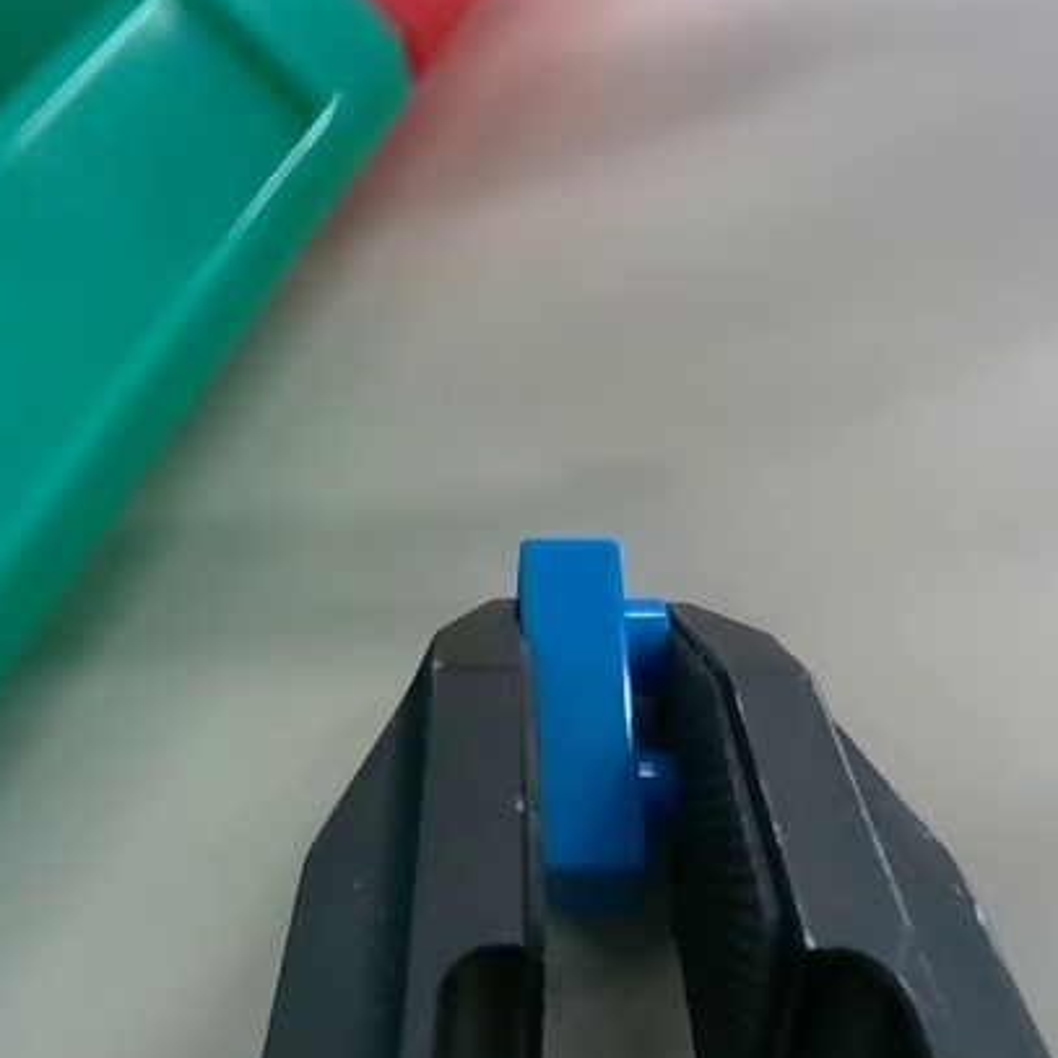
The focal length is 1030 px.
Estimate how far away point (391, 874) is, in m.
0.06
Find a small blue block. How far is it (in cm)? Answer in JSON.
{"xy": [578, 731], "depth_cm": 8.3}
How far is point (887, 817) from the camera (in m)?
0.07
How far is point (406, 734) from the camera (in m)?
0.07
